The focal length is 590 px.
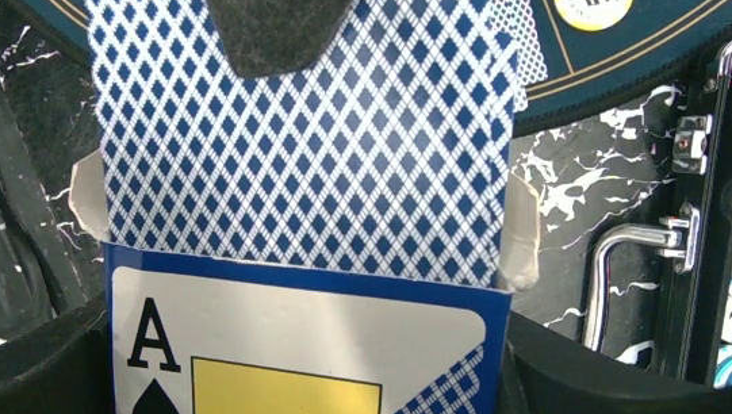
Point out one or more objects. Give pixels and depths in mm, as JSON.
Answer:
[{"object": "blue card box", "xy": [307, 379], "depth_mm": 90}]

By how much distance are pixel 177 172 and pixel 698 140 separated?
279 mm

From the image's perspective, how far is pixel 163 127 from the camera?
8.8cm

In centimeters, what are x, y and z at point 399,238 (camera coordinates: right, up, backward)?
(0.5, -0.5, -8.7)

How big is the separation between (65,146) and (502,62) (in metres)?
0.307

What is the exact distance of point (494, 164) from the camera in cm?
8.4

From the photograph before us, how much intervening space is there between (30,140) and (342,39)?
1.004 feet

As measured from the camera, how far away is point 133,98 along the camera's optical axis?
88 mm

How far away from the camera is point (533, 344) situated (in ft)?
0.300

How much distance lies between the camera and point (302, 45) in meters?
0.080

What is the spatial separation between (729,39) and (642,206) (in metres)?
0.094

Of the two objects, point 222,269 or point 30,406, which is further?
point 222,269

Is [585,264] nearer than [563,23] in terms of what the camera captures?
No

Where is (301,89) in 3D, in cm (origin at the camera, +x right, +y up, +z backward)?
(-1.0, 1.7, -8.5)

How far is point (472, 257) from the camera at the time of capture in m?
0.086

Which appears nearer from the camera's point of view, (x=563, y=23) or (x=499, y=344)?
(x=499, y=344)

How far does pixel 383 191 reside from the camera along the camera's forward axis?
0.086 meters

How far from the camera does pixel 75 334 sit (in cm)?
8.8
